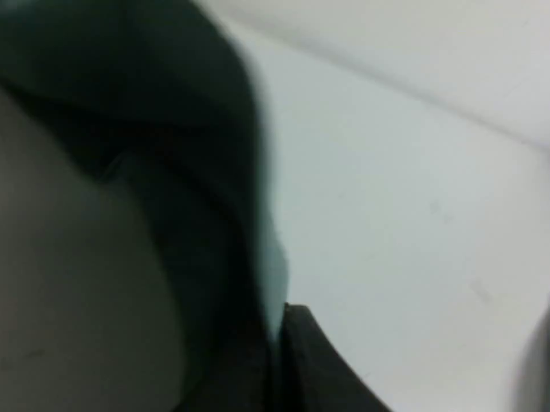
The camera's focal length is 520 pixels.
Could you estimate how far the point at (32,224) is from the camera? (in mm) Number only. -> 179
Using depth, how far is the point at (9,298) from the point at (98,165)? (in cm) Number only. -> 6.4
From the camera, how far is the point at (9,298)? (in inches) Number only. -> 6.3
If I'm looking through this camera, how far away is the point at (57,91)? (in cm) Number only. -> 20.1
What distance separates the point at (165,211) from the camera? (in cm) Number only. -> 20.6
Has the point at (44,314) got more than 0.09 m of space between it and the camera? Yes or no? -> yes
